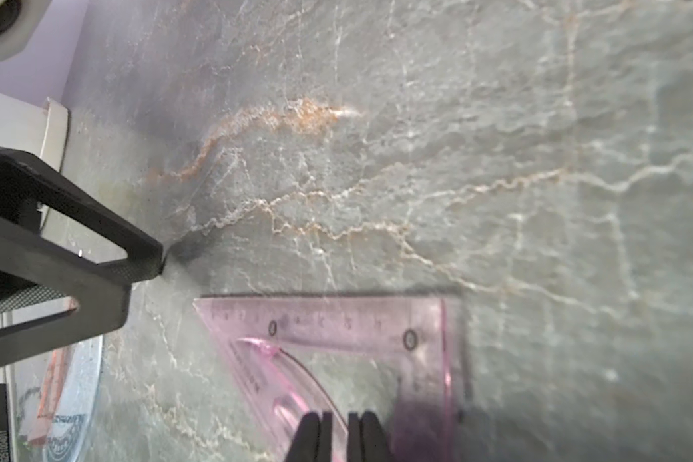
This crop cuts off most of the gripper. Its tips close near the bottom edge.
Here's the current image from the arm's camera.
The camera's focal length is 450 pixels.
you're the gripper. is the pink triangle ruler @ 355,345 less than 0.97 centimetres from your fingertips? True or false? False
